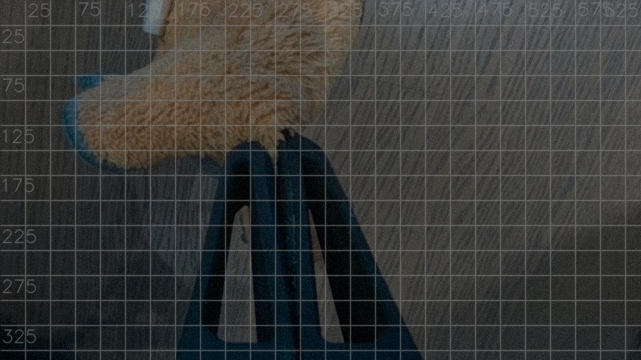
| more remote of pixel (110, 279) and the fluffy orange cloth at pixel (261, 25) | pixel (110, 279) |
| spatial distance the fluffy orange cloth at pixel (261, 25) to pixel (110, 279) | 40 cm |
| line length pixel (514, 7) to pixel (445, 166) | 12 cm |
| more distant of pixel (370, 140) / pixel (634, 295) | pixel (634, 295) |
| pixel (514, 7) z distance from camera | 43 cm |
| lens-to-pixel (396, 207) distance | 49 cm |
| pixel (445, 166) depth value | 48 cm |
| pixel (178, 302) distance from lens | 51 cm |
